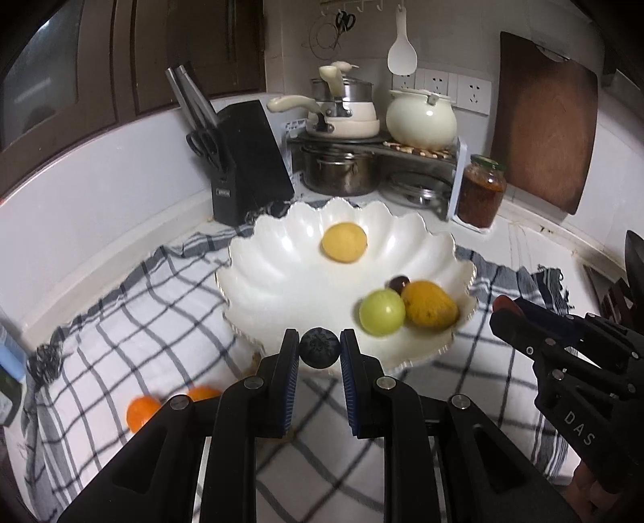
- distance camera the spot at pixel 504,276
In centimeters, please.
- Depth: 31.5 centimeters.
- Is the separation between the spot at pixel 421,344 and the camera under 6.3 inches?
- no
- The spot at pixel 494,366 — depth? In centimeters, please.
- Its depth is about 21.6 centimeters.
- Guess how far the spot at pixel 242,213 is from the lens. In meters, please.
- It's about 0.435 meters away.
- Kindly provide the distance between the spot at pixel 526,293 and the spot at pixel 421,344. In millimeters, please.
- They're about 243 millimeters apart.
